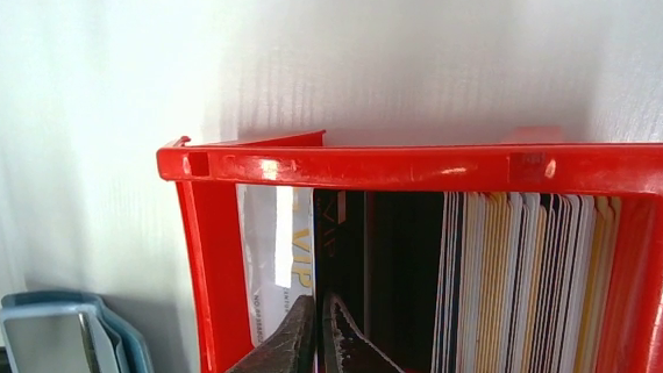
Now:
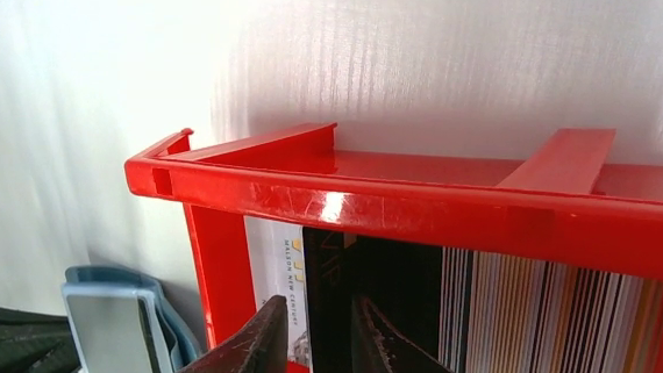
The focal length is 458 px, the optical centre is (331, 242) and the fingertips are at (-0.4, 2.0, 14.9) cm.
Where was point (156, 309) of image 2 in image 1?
[100, 322]
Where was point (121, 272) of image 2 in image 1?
[61, 293]
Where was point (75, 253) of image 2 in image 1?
[12, 282]
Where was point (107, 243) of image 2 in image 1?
[48, 269]
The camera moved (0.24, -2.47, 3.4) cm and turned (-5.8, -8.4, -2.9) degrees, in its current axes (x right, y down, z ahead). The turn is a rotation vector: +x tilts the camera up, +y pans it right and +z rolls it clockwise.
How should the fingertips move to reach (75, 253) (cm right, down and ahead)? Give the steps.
In image 1: (12, 282)
Lens distortion: small
Without the rotation = (12, 282) rotated by (5.8, 8.4, 2.9) degrees = (103, 221)
Parallax in y = 221 − 253 = -32 px
Pixels from centre = 221 − 242 = -21 px
Depth = (focal length × move down − pixels from centre × move ahead) / parallax = (458 × (-2.47) − (-21) × 3.4) / (-32) = (-1131.26 − (-71.4)) / (-32) = -1059.86 / (-32) = 33.1 cm
Right of the camera ≈ -18.8 cm
Down from the camera ≈ 0.9 cm
Offset = (right, down, depth) − fingertips = (-18.8, 0.9, 33.1) − (-0.4, 2.0, 14.9) = (-18.4, -1.1, 18.2) cm
Between the fingers? no
